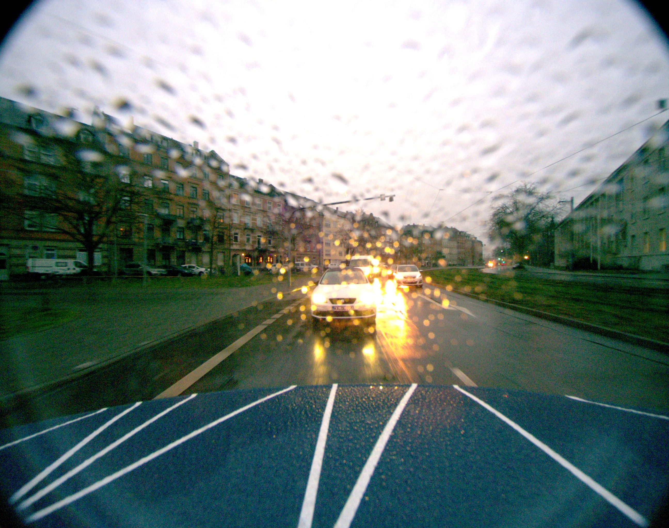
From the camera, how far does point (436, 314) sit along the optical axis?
7506mm

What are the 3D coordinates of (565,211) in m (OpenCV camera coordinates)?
(42.42, -10.26, 43.46)

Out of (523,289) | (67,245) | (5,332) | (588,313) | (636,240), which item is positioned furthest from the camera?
(67,245)

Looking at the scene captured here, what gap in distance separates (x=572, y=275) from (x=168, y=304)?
32506 mm

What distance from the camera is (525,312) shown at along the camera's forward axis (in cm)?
676

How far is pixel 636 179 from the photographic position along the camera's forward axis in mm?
24707

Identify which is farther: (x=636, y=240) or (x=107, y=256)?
(x=107, y=256)

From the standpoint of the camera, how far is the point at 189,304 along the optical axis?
9550mm

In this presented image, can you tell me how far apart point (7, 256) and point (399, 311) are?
39.0 metres

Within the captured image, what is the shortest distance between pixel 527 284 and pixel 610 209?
106ft

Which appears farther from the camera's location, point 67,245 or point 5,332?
point 67,245

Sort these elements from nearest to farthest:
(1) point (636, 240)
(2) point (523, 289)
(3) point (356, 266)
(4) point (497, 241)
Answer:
(2) point (523, 289), (3) point (356, 266), (1) point (636, 240), (4) point (497, 241)

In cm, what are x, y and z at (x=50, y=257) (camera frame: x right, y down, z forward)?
(-3184, -100, 2620)

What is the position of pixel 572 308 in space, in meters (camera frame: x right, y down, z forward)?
(7.19, 1.27, 7.14)

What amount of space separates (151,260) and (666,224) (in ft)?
183

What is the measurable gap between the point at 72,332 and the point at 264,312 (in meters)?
4.74

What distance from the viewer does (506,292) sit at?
1133cm

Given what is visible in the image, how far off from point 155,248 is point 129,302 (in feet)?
96.5

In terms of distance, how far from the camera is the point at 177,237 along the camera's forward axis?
35930mm

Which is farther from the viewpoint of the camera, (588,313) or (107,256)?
(107,256)

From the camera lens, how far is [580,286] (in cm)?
1418

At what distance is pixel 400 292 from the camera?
1489cm

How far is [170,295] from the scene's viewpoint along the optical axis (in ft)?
39.3
